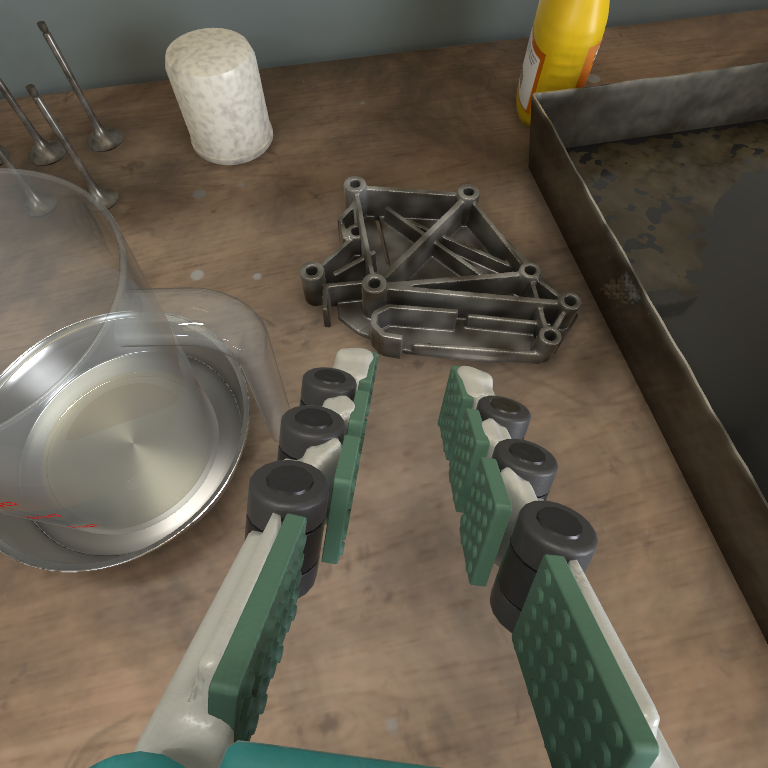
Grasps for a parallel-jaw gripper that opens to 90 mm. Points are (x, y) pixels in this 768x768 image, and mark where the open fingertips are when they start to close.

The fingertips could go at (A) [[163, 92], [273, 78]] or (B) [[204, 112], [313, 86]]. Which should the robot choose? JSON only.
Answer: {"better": "A", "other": "finger_hits_object"}

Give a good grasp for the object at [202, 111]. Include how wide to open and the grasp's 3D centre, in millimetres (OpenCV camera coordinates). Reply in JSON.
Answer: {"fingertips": [[162, 100], [273, 79]], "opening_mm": 88, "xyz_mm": [-130, -231, 392]}

